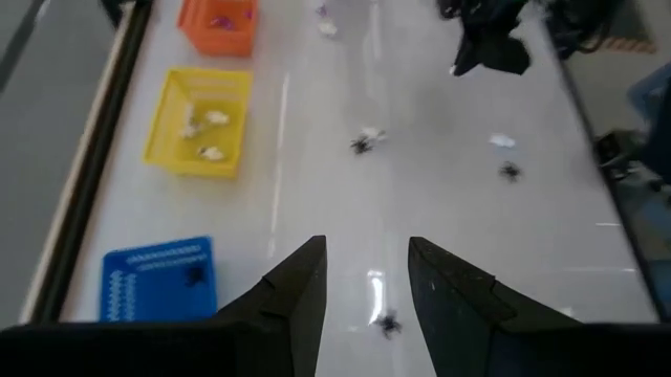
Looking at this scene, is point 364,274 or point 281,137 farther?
point 281,137

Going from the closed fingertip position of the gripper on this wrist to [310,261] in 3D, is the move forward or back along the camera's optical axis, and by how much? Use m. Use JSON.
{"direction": "back", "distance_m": 0.025}

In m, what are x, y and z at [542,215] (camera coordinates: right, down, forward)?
(0.290, 0.034, 0.479)

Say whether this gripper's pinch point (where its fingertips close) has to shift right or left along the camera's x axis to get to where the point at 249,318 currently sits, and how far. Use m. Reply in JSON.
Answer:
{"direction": "left", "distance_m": 0.025}

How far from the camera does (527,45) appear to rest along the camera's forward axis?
0.62 metres

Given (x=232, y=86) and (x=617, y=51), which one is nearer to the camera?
(x=232, y=86)

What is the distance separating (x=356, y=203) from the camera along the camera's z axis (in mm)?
465

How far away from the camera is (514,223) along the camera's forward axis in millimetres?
470

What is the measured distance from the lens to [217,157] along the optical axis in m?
0.46

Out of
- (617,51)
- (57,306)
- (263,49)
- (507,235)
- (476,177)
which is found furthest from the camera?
(617,51)

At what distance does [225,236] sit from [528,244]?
1.326 ft

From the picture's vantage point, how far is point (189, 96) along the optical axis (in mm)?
500

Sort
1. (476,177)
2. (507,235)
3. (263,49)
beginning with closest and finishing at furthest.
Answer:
1. (507,235)
2. (476,177)
3. (263,49)

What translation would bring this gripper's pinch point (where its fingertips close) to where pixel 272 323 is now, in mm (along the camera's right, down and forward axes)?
(-21, 3, -54)

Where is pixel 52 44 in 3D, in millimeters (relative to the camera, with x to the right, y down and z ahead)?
(-1379, -711, 1622)

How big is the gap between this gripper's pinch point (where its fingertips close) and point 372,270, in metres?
0.33

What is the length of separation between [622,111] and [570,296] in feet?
5.87

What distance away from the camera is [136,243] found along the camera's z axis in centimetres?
42.0

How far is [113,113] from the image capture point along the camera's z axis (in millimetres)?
483

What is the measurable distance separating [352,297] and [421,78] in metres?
0.38

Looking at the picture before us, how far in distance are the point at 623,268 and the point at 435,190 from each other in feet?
0.89

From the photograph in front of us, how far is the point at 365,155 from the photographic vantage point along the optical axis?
1.627 feet

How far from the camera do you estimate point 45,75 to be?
5.061ft

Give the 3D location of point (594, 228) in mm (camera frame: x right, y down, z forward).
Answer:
(364, 53, 477)

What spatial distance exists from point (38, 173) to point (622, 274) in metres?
1.82

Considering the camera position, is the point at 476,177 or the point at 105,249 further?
the point at 476,177

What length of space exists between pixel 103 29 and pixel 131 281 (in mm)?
1838
